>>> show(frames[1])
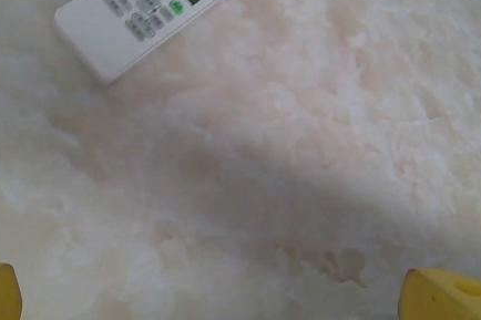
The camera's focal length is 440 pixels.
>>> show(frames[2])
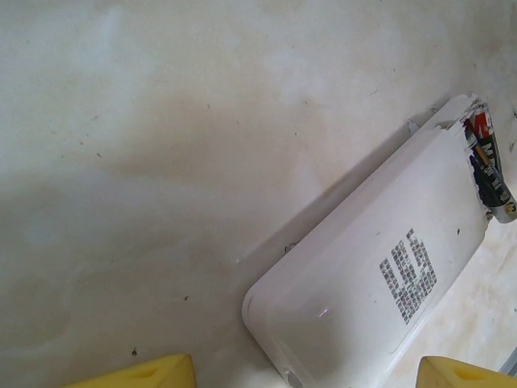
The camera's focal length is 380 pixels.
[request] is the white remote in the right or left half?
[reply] Right.
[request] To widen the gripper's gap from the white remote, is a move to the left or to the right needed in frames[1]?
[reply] Right.
